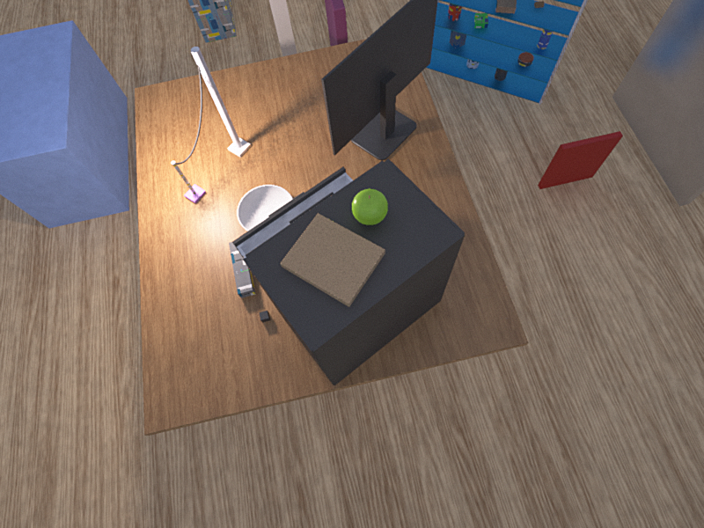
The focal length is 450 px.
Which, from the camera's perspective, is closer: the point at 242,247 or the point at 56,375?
the point at 242,247

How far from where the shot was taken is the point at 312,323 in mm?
947

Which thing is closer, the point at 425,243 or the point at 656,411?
the point at 425,243

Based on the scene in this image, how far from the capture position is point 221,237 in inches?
61.65

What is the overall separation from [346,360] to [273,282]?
32.6cm

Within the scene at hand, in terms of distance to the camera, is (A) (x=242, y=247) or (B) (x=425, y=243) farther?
(A) (x=242, y=247)

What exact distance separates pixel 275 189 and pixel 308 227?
0.617 m

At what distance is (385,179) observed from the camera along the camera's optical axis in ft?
3.545

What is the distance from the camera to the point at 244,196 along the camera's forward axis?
1.560m

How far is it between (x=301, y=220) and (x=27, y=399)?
2.013 meters

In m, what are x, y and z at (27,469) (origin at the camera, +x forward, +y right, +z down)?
(2.061, -1.493, 0.946)

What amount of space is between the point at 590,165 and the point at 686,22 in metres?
0.736

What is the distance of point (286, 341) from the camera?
140.1 cm

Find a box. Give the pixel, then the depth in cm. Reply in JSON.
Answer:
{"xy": [333, 259], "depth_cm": 98.1}

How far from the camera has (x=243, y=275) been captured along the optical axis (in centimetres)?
145.8

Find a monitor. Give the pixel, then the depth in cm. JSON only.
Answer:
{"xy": [379, 82], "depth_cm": 144.7}

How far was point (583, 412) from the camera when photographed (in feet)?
6.601

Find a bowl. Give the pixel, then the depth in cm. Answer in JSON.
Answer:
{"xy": [260, 204], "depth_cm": 160.0}

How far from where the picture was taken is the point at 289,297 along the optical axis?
0.973 metres

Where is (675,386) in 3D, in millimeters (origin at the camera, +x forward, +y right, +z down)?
(2031, 1467, 557)
